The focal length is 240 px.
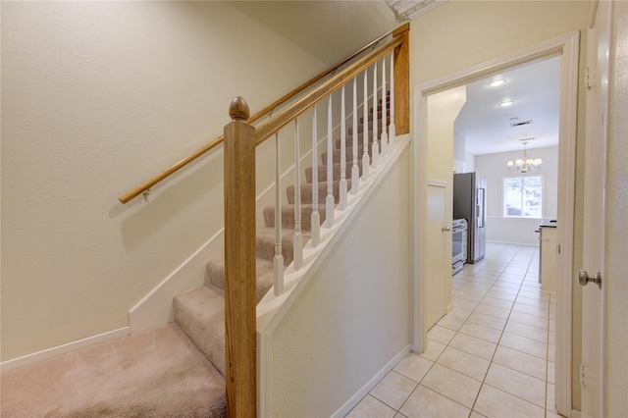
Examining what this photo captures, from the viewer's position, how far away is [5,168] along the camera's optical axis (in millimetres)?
1283

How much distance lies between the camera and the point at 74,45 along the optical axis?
4.75ft

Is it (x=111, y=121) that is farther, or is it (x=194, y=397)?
(x=111, y=121)

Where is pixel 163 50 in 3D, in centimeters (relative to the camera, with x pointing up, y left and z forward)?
(116, 110, 176)

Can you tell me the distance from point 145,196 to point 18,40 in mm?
1009

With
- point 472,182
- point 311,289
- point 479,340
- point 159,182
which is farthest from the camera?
point 472,182

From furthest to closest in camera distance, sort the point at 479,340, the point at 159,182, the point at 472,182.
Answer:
the point at 472,182
the point at 479,340
the point at 159,182

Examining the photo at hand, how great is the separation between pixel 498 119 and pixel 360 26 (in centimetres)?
374

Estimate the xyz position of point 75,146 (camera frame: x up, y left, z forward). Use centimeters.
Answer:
(38, 146, 146)

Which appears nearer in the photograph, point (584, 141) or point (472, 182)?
point (584, 141)

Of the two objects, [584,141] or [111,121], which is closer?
[584,141]

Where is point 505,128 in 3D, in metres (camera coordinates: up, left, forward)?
(1.79, -4.25, 5.32)

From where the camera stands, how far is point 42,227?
1.39m

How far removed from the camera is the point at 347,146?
270 cm

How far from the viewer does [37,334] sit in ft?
4.53

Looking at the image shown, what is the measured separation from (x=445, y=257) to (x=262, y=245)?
2.03 metres

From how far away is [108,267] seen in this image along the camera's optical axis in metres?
1.58

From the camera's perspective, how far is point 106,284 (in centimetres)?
158

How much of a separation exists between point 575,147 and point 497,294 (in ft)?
8.86

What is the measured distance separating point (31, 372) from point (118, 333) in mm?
380

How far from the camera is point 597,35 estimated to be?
3.71 ft

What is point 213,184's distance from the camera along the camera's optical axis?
2021 millimetres

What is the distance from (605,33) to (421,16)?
1.37 metres
